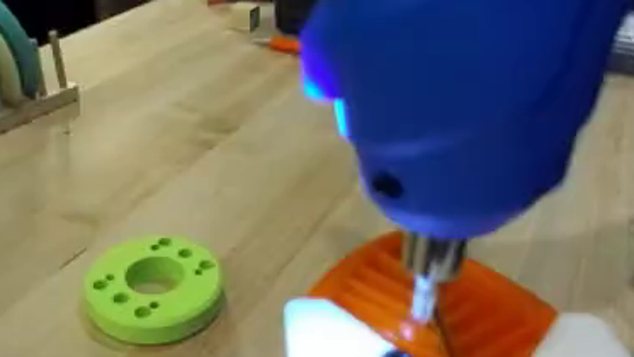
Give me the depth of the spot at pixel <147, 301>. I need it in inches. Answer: It's roughly 14.4 in from the lens.
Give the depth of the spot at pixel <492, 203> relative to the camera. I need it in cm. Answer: 10.4 cm, roughly.
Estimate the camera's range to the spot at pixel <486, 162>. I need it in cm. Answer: It's 9.9 cm away.
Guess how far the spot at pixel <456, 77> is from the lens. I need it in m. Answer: 0.091 m, roughly.
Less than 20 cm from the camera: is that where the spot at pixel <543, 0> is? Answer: Yes
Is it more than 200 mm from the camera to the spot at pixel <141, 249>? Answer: Yes
